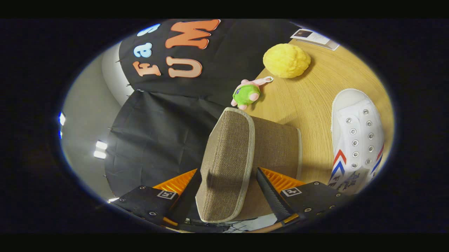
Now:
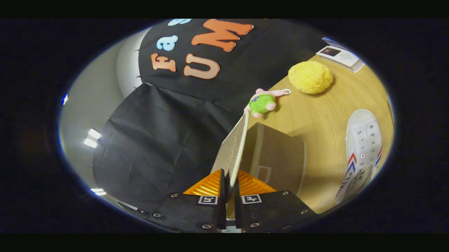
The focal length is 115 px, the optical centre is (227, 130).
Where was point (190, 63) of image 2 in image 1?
[172, 65]
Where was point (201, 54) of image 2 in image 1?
[179, 55]
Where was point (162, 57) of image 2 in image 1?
[144, 64]
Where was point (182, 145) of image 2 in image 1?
[183, 144]
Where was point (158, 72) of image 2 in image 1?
[145, 78]
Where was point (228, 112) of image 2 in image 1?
[222, 106]
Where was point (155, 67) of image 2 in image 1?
[140, 74]
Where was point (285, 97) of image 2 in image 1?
[268, 85]
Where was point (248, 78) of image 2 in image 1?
[233, 70]
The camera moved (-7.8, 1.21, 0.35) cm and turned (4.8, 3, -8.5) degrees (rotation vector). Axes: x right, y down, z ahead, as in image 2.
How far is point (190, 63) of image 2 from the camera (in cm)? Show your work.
Same point in image 1: (172, 65)
Lens distortion: too large to triangulate
Depth ≈ 63.6 cm
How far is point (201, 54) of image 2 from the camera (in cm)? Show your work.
Same point in image 1: (179, 55)
Lens distortion: too large to triangulate
Depth ≈ 55.5 cm
